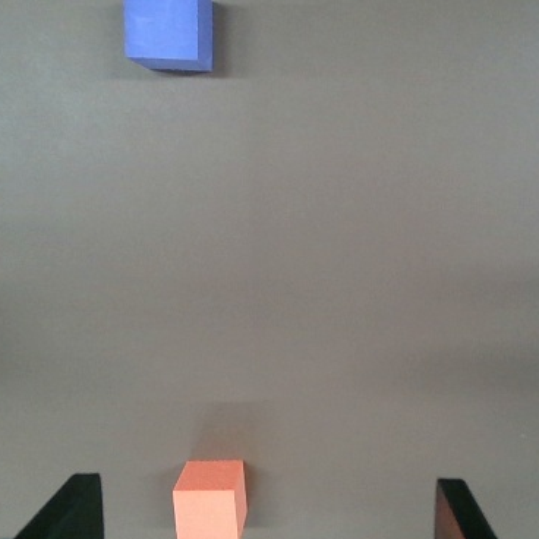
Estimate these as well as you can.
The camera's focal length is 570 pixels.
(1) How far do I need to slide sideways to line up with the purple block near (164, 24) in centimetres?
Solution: Something like 10.4cm to the left.
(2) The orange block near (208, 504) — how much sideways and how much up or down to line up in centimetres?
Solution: Translate 8.4cm to the left and 19.6cm down.
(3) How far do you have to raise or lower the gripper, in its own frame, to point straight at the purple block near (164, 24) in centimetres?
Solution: Move 23.2cm up.
